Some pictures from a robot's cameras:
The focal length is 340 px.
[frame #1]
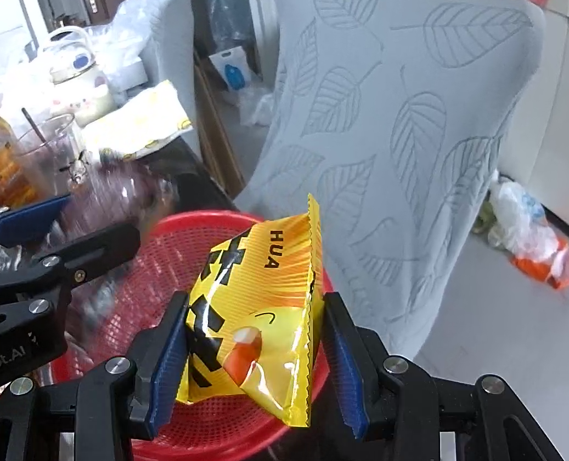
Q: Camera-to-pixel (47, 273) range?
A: about 93 mm
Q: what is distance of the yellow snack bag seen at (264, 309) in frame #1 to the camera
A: about 99 mm
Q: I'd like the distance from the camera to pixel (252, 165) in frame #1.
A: about 1586 mm
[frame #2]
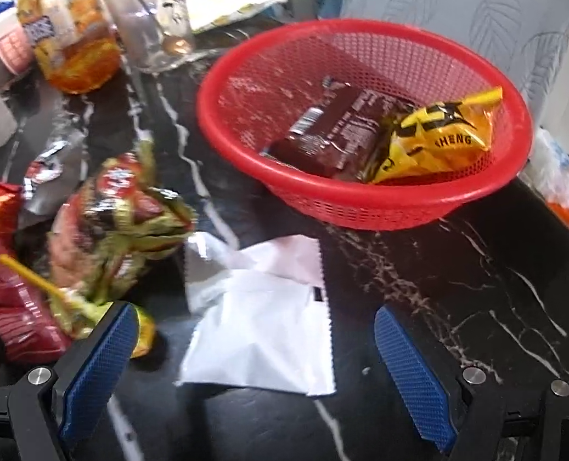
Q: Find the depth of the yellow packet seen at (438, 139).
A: about 148 mm
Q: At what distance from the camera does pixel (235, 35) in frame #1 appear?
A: about 1850 mm
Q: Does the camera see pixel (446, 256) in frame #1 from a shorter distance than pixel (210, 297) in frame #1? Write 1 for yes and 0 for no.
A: 0
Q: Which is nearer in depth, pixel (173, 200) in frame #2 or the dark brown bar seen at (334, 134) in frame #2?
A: pixel (173, 200) in frame #2
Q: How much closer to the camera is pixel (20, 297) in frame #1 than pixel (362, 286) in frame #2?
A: 67 mm
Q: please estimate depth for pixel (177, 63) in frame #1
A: about 534 mm
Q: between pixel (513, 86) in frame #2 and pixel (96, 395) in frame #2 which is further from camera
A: pixel (513, 86) in frame #2
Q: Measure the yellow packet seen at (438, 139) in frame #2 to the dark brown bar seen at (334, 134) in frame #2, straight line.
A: about 56 mm
